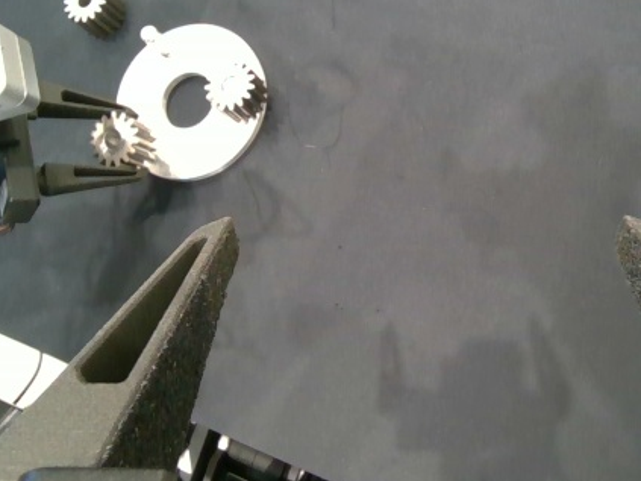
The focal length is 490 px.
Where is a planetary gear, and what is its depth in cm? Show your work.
Location: (123, 141)
Opposite edges: (123, 113), (123, 163)
Size in pixels = 163 − 113 = 50 px
True size ≈ 4.0 cm
Distance = focal length × true size / size in pixels = 490 × 4.0 / 50 = 39.2 cm
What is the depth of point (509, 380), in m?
0.348
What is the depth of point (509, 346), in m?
0.351
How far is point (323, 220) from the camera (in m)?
0.388
